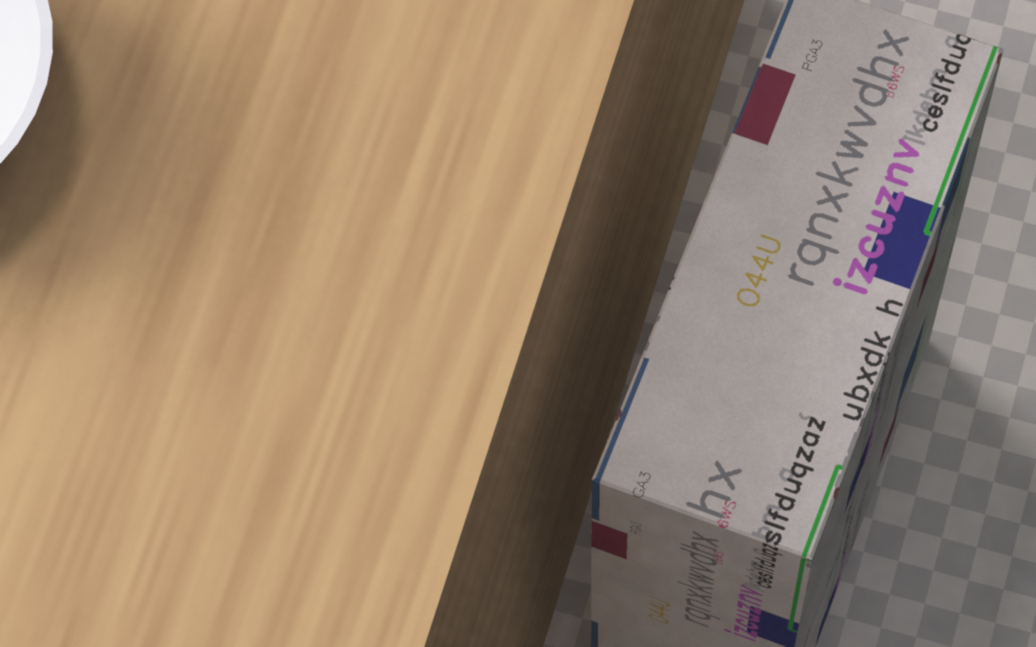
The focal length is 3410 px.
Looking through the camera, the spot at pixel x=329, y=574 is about 806 millimeters away.
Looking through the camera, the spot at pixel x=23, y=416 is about 823 millimeters away.
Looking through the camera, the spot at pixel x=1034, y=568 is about 1094 millimeters away.
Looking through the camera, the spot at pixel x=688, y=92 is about 1065 millimeters away.
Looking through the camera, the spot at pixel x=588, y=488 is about 1095 millimeters away.
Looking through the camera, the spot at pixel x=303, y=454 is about 817 millimeters away.
